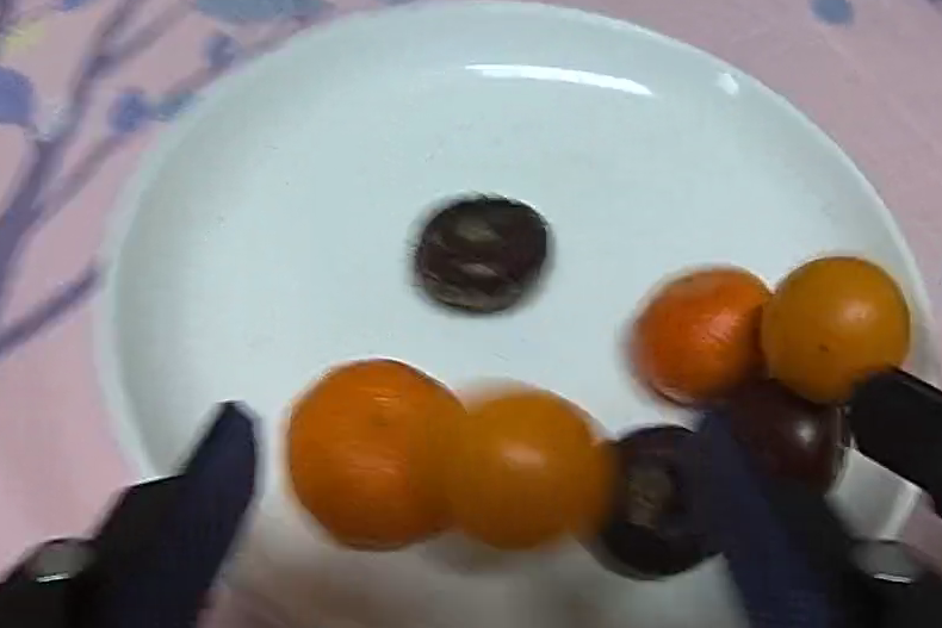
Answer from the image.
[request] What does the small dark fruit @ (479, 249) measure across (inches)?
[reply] 1.5
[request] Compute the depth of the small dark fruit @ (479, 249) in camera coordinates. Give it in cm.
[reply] 21.7
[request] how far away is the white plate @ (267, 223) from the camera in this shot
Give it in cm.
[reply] 24.0
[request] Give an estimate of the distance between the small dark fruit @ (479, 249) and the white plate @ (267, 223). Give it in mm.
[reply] 75
